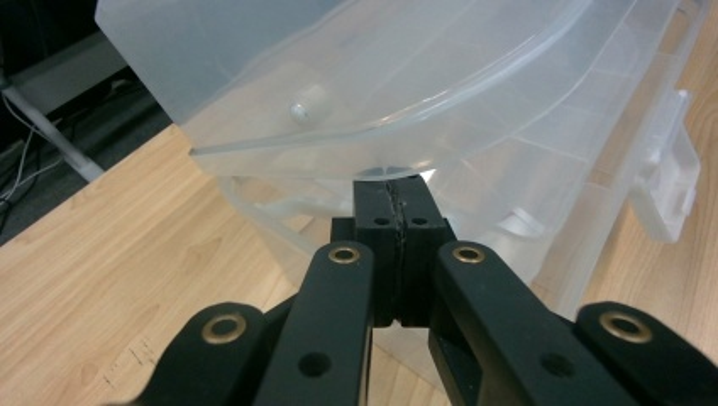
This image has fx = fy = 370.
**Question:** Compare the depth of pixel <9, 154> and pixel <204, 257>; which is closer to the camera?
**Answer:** Pixel <204, 257>

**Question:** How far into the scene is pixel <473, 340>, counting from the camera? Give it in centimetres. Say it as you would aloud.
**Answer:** Six centimetres

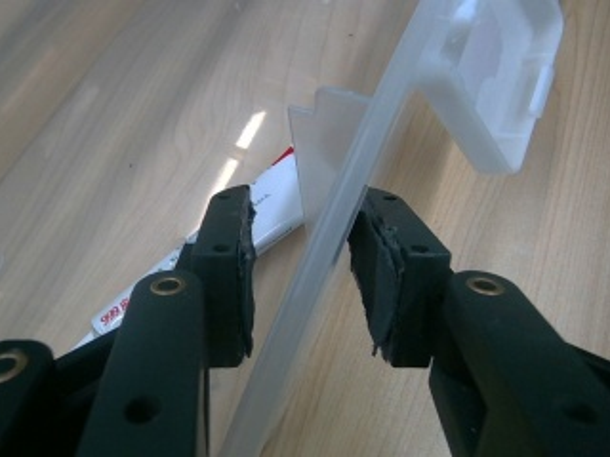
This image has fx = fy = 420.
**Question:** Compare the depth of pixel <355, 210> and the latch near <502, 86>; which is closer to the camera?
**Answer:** Pixel <355, 210>

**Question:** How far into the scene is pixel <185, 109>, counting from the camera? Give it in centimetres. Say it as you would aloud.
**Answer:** Twenty-one centimetres

